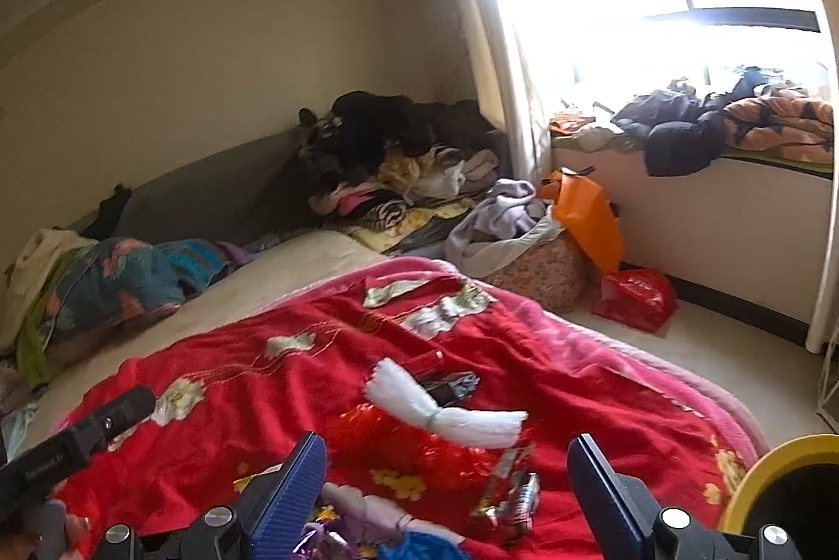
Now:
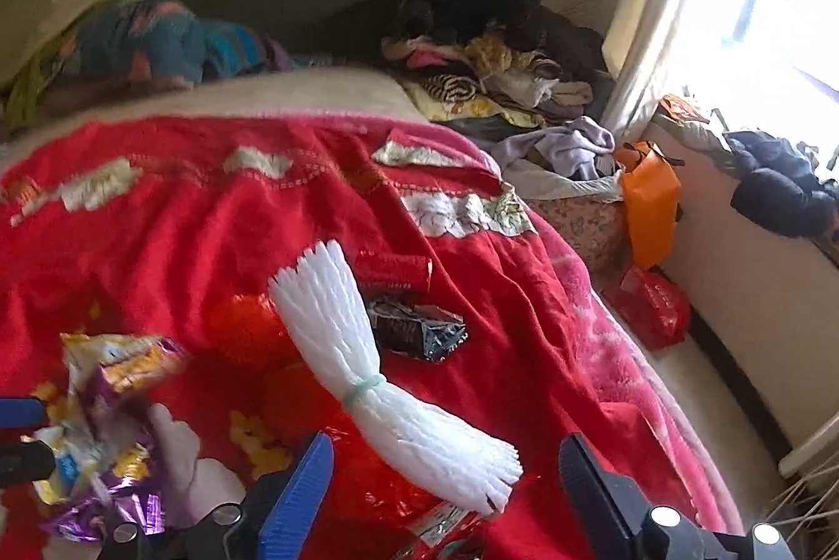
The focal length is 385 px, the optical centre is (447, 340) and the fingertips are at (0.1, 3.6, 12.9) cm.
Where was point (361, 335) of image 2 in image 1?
[421, 394]
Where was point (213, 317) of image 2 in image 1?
[335, 429]
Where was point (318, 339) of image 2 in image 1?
[401, 403]
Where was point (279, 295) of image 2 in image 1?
[372, 394]
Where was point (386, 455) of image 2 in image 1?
[460, 439]
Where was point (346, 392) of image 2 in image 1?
[426, 421]
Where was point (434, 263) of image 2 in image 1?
[441, 351]
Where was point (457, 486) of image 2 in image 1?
[504, 438]
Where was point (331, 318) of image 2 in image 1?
[403, 391]
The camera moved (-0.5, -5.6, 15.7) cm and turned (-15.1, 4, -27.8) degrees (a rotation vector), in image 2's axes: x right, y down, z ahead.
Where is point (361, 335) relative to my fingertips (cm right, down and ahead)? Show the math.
Same point in image 1: (421, 394)
Lens distortion: small
Corrected for the turn = (421, 394) rotated by (15.1, -4, 27.8) degrees = (397, 271)
Shift in y = 271 - 335 = -64 px
Pixels from centre = 271 - 340 = -69 px
Depth = (focal length * move down - pixels from centre * move ahead) / shift = (385 * (-5.6) - (-69) * 15.7) / (-64) = (-2156 - (-1083.3)) / (-64) = -1072.7 / (-64) = 16.8 cm
Right of the camera = (x - centre x) * depth / focal length = (361 - 447) * 16.8 / 385 = -3.8 cm
Down from the camera = (y - centre y) * depth / focal length = (335 - 340) * 16.8 / 385 = -0.2 cm
From the fingertips = (right, down, depth) - fingertips = (-3.8, -0.2, 16.8) - (0.1, 3.6, 12.9) = (-3.9, -3.8, 3.9) cm
Between the fingers? no
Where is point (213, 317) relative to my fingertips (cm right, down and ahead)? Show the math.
Same point in image 1: (335, 429)
Lens distortion: too large to triangulate
Depth by eye ≈ 18.4 cm
Right of the camera ≈ -12.9 cm
Down from the camera ≈ -1.3 cm
From the fingertips = (right, down, depth) - fingertips = (-12.9, -1.3, 18.4) - (0.1, 3.6, 12.9) = (-13.0, -4.9, 5.5) cm
Between the fingers? no
